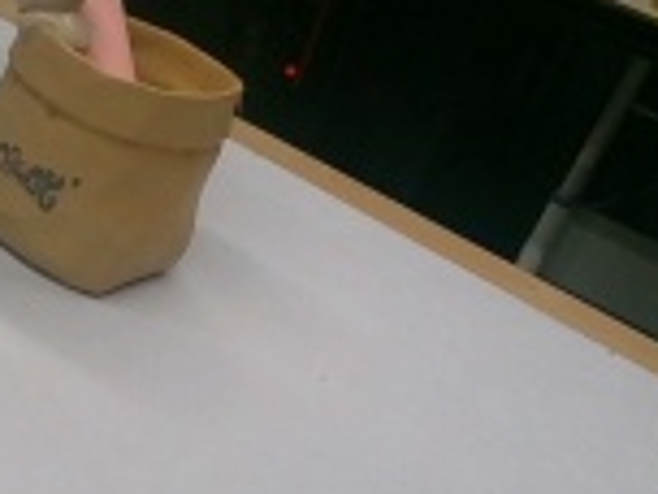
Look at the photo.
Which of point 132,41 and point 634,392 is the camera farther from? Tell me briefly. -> Point 634,392, it's more distant.
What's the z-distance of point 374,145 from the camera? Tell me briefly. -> Looks like 76.3 in.
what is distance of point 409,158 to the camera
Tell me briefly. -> About 74.9 in from the camera.
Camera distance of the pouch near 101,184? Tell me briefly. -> 11.7 in from the camera.
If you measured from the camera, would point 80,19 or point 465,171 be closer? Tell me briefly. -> I'd say point 80,19.
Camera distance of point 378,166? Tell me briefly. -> 76.3 in, roughly.
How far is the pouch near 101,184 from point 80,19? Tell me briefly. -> Close to 2.2 in.
